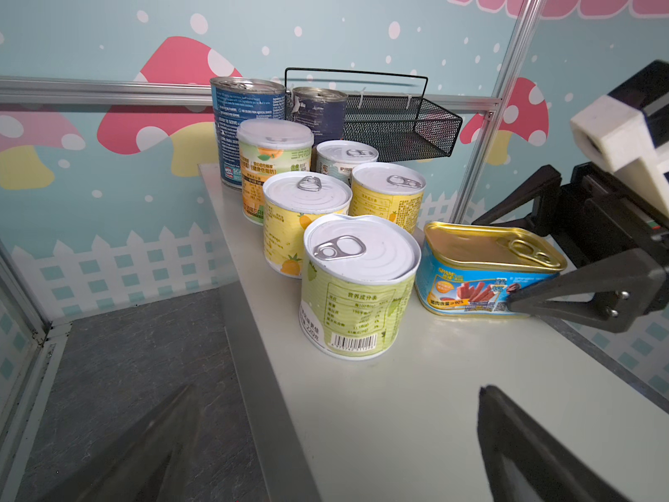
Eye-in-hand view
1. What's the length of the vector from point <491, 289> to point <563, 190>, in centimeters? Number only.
11.9
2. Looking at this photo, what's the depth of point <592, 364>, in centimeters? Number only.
20.0
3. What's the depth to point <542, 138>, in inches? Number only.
29.9
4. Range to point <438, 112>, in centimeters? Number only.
66.7
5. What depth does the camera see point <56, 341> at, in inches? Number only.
22.3
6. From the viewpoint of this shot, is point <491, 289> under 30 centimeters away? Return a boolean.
true
